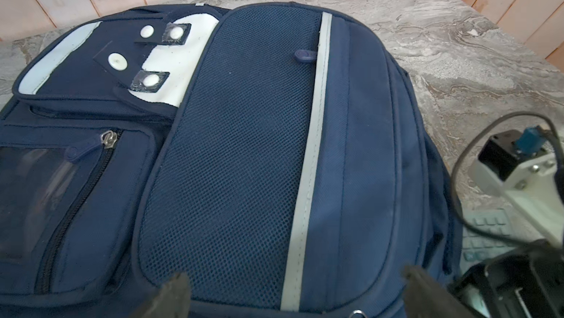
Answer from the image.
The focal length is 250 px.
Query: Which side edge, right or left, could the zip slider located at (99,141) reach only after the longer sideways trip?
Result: right
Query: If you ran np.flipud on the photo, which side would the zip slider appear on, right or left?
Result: left
